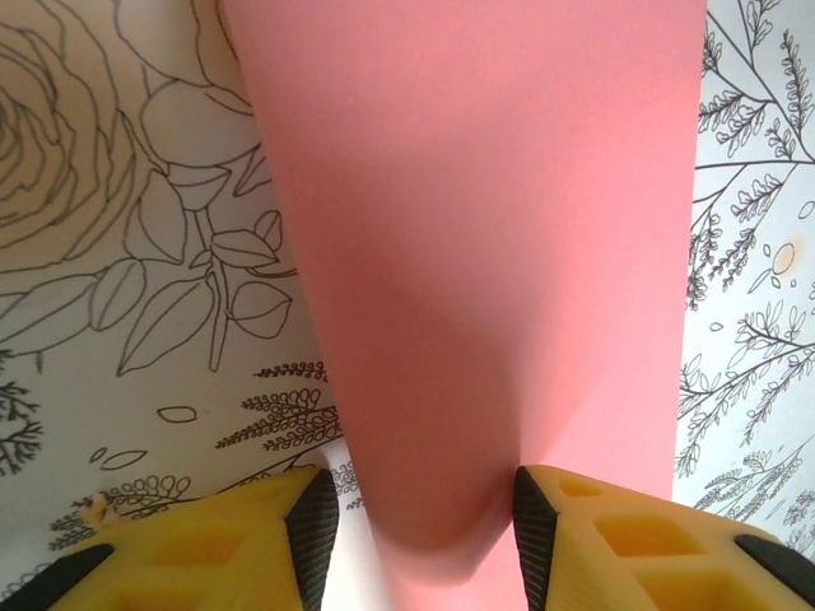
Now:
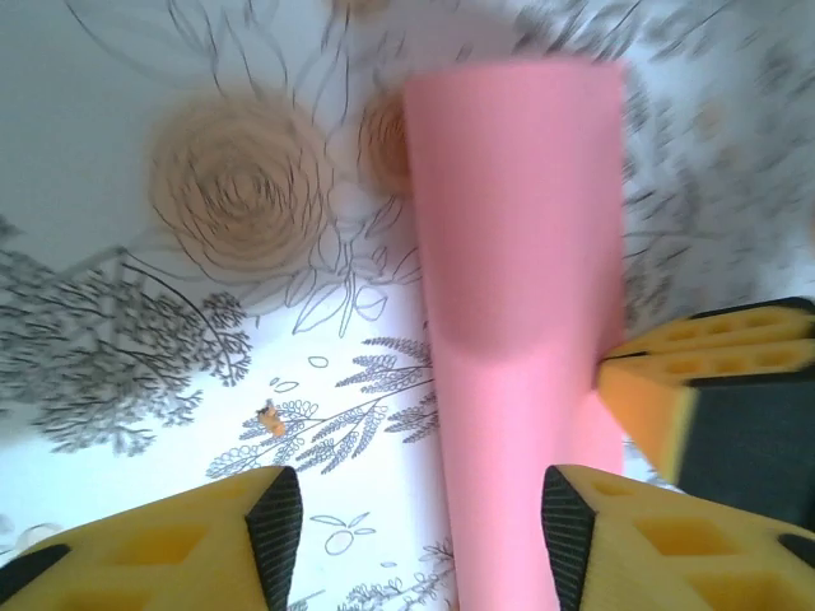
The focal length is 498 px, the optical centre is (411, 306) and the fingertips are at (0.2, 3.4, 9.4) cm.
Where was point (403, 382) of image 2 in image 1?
[336, 426]
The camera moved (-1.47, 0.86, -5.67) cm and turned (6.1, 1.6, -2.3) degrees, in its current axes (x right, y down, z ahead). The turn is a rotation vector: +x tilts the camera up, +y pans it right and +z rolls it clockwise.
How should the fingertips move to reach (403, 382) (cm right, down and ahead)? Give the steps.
Match in image 1: (336, 426)
Lens distortion: small
Without the rotation = (336, 426) rotated by (-6.1, -1.6, 2.3) degrees = (313, 481)
Disparity in y = 481 - 382 = 99 px
Pixels from centre = 481 - 306 = 175 px
Depth = (focal length × move down - pixels from centre × move ahead) / disparity = (498 × 0.86 - 175 × (-5.67)) / 99 = (428.28 - (-992.25)) / 99 = 1420.53 / 99 = 14.3 cm
Right of the camera = (x - centre x) × depth / focal length = (403 - 411) × 14.3 / 498 = -0.2 cm
Down from the camera = (y - centre y) × depth / focal length = (382 - 306) × 14.3 / 498 = 2.2 cm
From the fingertips = (right, down, depth) - fingertips = (-0.2, 2.2, 14.3) - (0.2, 3.4, 9.4) = (-0.4, -1.2, 4.9) cm
Between the fingers? no
